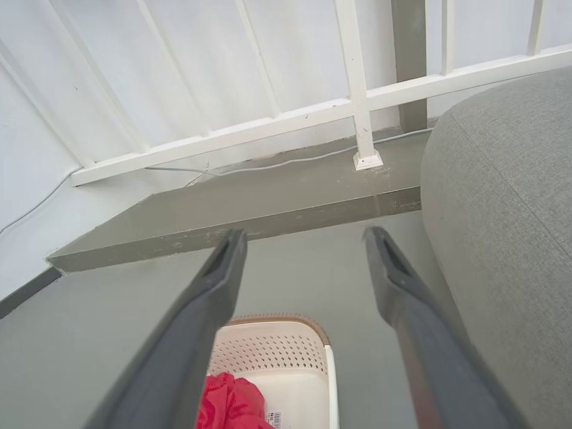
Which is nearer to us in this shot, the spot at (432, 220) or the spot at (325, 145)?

the spot at (432, 220)

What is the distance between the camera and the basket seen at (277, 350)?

approximately 48.7 centimetres

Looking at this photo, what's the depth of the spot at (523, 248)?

approximately 24.0 centimetres

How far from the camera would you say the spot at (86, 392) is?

approximately 60.4 centimetres

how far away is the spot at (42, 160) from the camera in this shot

approximately 82.0 centimetres

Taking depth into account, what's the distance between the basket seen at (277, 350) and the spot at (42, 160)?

approximately 82.6 centimetres

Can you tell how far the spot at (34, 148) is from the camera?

approximately 80.0 centimetres

